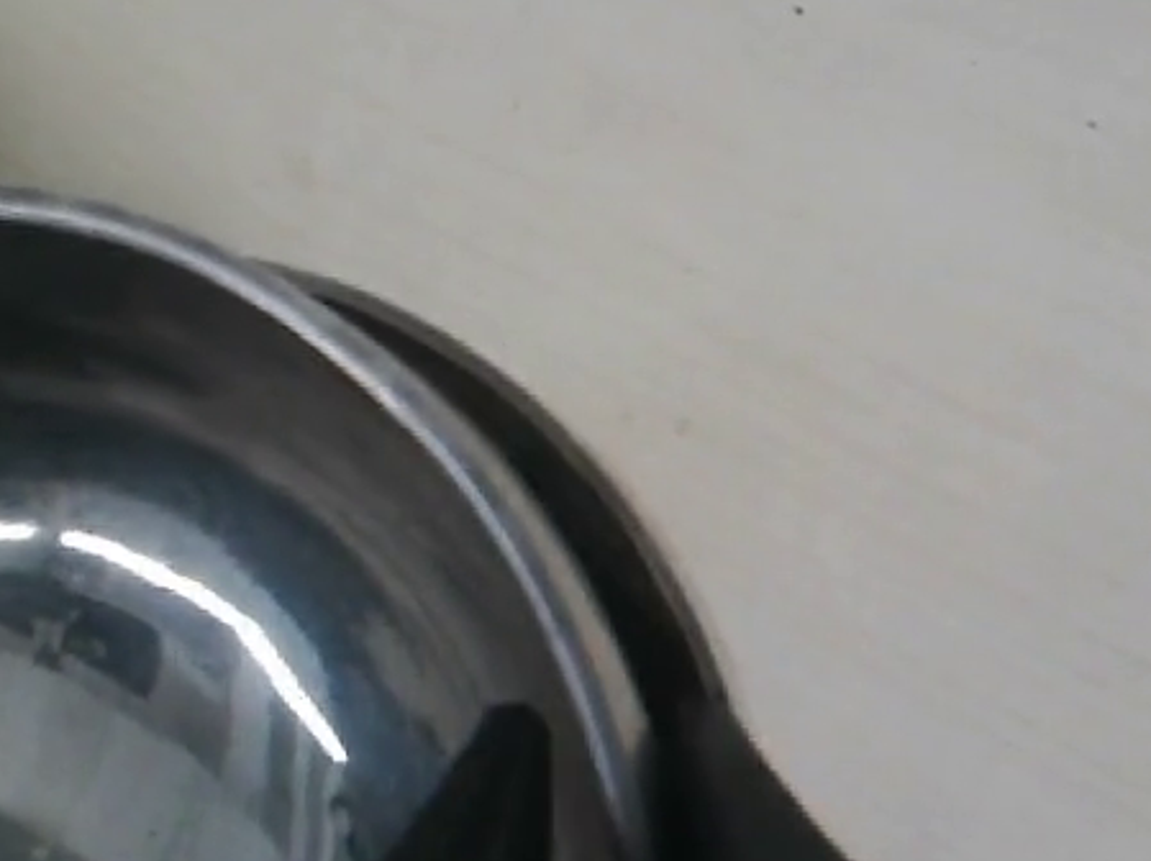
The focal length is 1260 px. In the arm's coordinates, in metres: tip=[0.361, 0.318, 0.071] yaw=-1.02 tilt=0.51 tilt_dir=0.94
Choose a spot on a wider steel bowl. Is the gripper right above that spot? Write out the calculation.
Wider steel bowl: at (88, 664)
Going straight down, the gripper lands at: (705, 720)
Error right in the image ≈ -0.064 m
Error up in the image ≈ 0.009 m
Image right, in the arm's axes = (cos(yaw), sin(yaw)) = (cos(-1.02), sin(-1.02)) = (0.523, -0.852)
Image up, in the arm's axes = (-sin(yaw), cos(yaw)) = (0.852, 0.523)
Move = error right × image right + error up × image up = -0.064 × (0.523, -0.852) + 0.009 × (0.852, 0.523) = (-0.026, 0.059) m
Target = tip + move = (0.361, 0.318) + (-0.026, 0.059) = (0.335, 0.377) m
Distance to move = √((-0.026)² + 0.059²) = 0.064 m
Lined up (within 0.02 m)? 0.064 ≥ 0.02, so no
